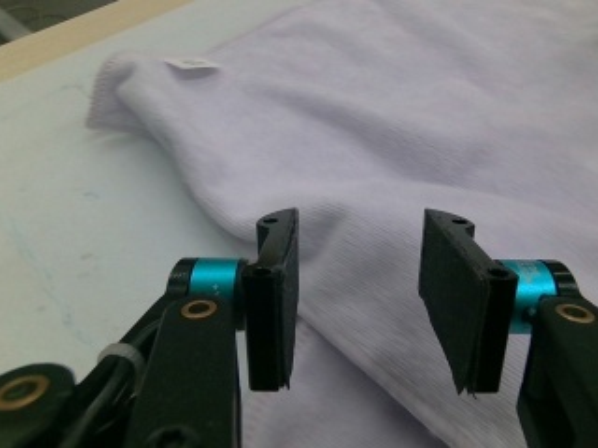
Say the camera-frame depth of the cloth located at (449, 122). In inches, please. 8.8 in
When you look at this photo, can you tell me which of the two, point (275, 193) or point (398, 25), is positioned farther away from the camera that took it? point (398, 25)
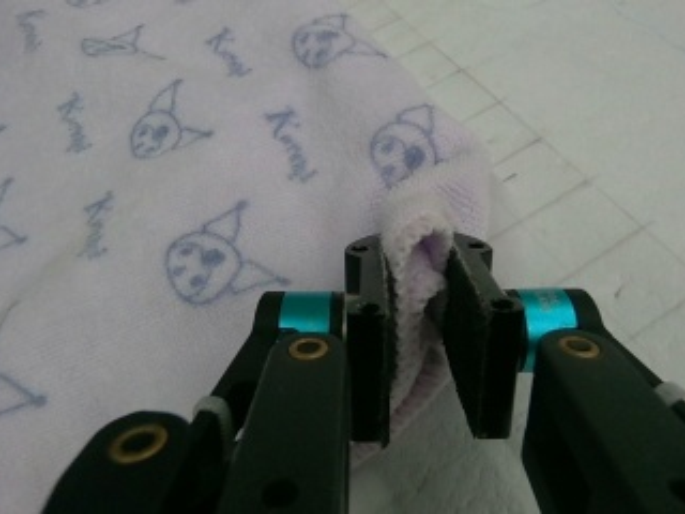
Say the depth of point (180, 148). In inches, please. 5.6 in
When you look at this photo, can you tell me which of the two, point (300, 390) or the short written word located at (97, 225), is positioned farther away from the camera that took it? the short written word located at (97, 225)
